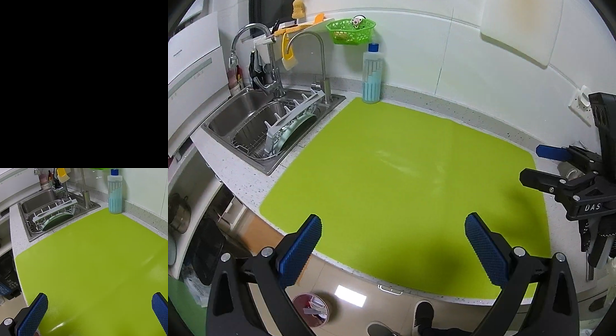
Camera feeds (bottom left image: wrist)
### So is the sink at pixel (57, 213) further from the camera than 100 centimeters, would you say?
Nope.

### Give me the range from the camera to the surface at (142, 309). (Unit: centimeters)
About 25.9 centimeters.

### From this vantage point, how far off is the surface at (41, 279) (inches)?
About 15.0 inches.

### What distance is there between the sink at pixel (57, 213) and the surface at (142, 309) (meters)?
About 0.500 meters.

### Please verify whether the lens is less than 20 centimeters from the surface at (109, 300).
Nope.

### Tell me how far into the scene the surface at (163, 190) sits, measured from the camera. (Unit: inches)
About 13.1 inches.

